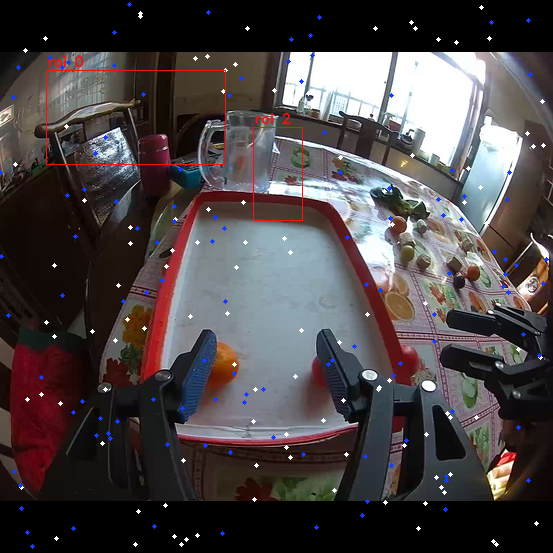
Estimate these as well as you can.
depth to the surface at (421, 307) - 9.0 inches
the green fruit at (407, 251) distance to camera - 11.0 inches
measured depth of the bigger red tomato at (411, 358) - 6.0 inches
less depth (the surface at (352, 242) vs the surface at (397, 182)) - the surface at (352, 242)
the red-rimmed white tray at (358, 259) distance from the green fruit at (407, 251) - 4.9 inches
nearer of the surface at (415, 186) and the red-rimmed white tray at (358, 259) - the red-rimmed white tray at (358, 259)
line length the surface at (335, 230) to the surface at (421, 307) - 6.5 inches
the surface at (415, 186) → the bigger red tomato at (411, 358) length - 24.1 inches
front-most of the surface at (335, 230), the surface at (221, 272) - the surface at (221, 272)
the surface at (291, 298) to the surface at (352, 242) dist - 4.4 inches
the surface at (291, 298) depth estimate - 8.4 inches
